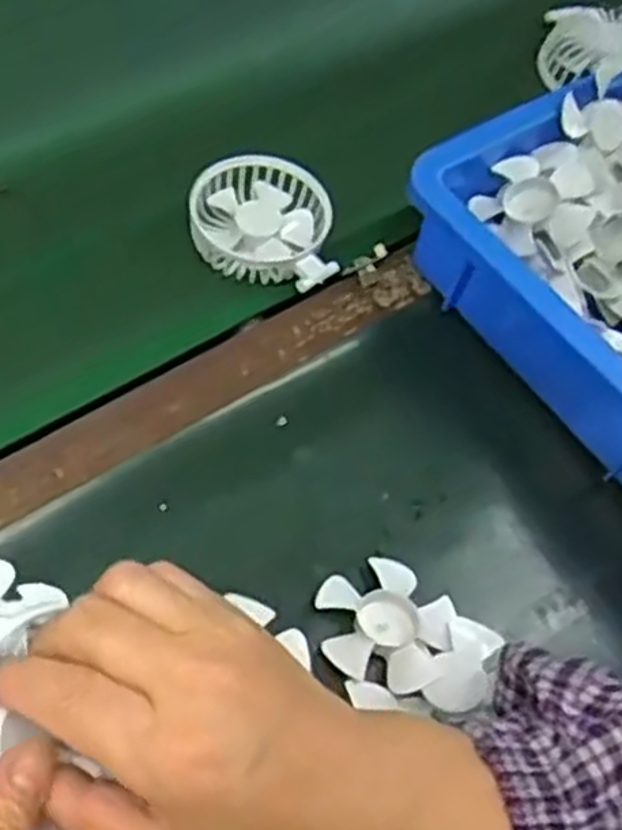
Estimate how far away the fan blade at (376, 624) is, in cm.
46.3
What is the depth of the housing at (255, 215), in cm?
59.1
